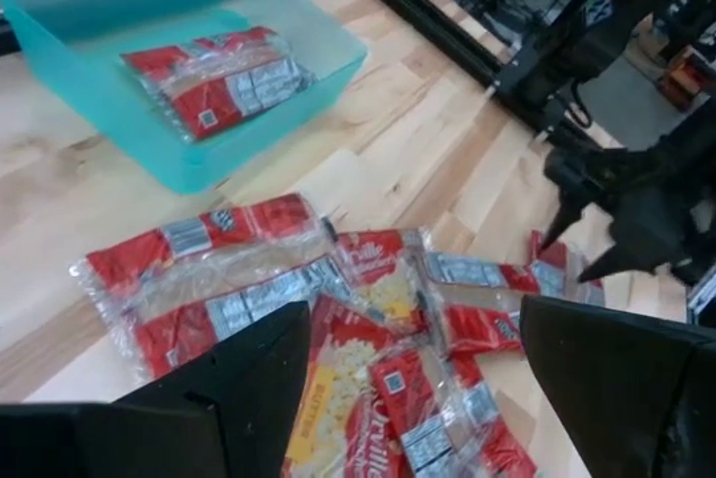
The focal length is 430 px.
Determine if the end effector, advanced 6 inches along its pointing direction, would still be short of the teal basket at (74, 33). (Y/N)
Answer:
Y.
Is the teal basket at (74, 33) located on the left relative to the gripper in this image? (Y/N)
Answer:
Y.
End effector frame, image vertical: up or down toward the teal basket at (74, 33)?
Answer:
Up.
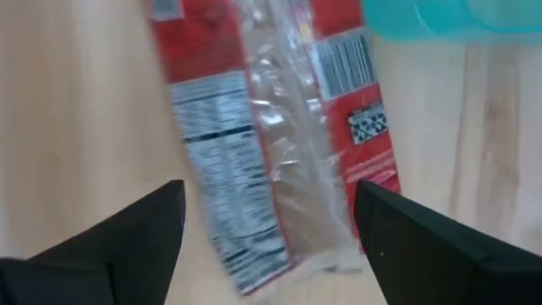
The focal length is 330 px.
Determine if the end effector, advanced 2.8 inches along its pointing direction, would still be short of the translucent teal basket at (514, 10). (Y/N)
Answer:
Y.
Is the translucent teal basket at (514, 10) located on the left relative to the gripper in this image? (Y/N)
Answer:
N.
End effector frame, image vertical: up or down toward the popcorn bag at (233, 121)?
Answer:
Up.
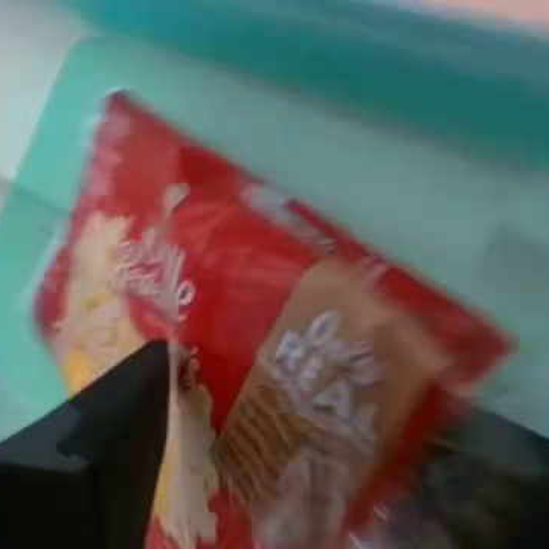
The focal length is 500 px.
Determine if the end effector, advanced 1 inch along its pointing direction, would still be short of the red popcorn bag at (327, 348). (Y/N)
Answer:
N.
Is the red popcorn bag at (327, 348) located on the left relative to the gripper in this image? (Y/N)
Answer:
N.
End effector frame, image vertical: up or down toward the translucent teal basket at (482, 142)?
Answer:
Up.
